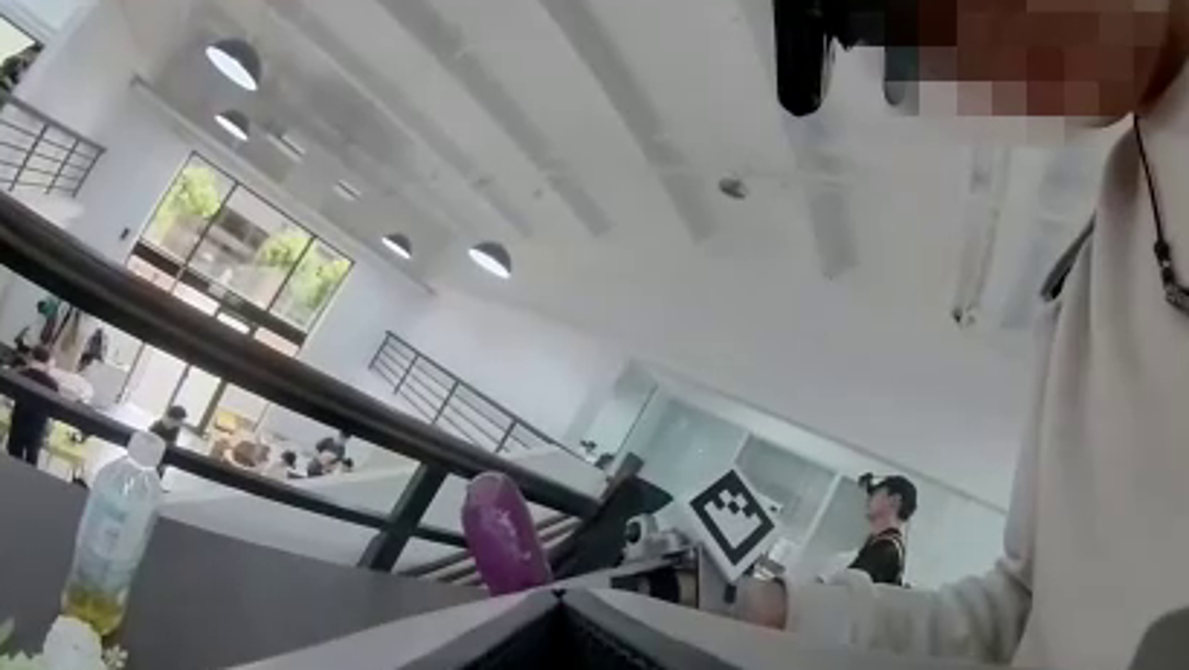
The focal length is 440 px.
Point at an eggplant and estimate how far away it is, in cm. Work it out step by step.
Location: (500, 532)
Opposite edges: (467, 546), (532, 522)
Apparent size = √((532 - 467)² + (546 - 522)²) = 69 px
Real size ≈ 4.5 cm
Distance = focal length × real size / apparent size = 440 × 4.5 / 69 = 28.7 cm
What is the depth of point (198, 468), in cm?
61.5
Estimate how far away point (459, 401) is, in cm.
615.1
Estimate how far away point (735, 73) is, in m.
2.529
